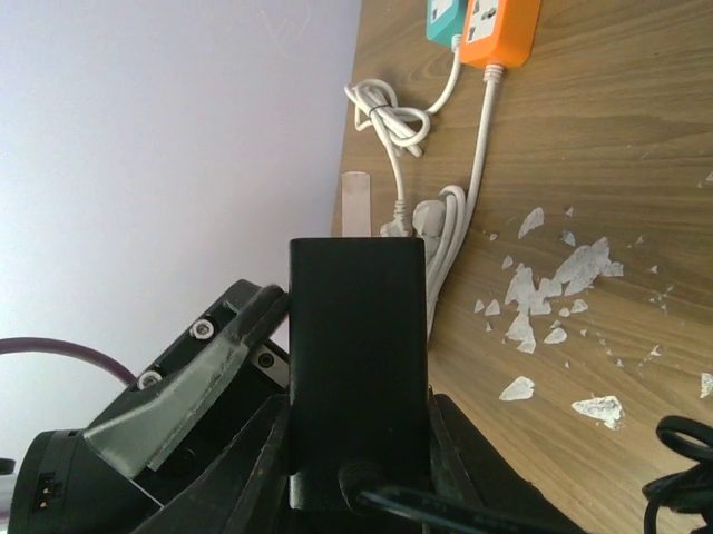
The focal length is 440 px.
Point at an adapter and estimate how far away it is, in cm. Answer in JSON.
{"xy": [498, 28], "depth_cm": 30.9}
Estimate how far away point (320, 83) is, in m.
0.69
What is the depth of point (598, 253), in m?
0.26
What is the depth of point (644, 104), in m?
0.24
